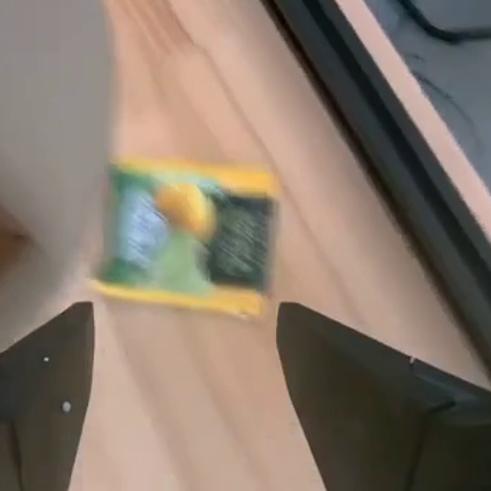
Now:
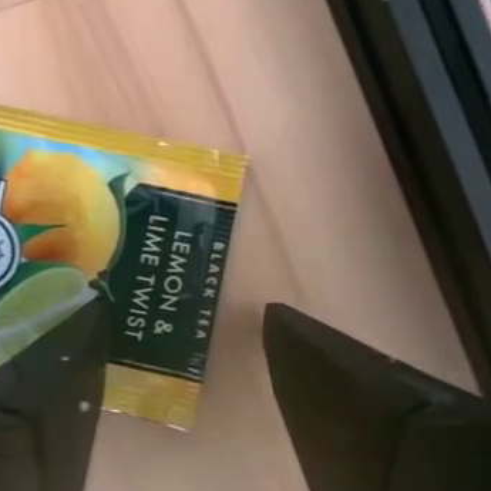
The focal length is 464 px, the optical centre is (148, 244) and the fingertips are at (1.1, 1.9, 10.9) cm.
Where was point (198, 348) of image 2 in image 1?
[261, 278]
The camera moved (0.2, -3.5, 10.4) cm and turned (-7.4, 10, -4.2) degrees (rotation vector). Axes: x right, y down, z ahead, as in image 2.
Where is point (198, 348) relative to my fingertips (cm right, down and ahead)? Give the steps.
Same point in image 1: (261, 278)
Lens distortion: small
Without the rotation = (261, 278) rotated by (7.4, -10, 4.2) degrees = (177, 223)
Parallax in y = 223 - 348 = -125 px
Pixels from centre = 223 - 244 = -21 px
Depth = (focal length * move down - pixels from centre * move ahead) / parallax = (464 * (-3.5) - (-21) * 10.4) / (-125) = (-1624 - (-218.4)) / (-125) = -1405.6 / (-125) = 11.2 cm
Right of the camera = (x - centre x) * depth / focal length = (198 - 148) * 11.2 / 464 = 1.2 cm
Down from the camera = (y - centre y) * depth / focal length = (348 - 244) * 11.2 / 464 = 2.5 cm
From the fingertips = (right, down, depth) - fingertips = (1.2, 2.5, 11.2) - (1.1, 1.9, 10.9) = (0.1, 0.6, 0.3) cm
Between the fingers? yes
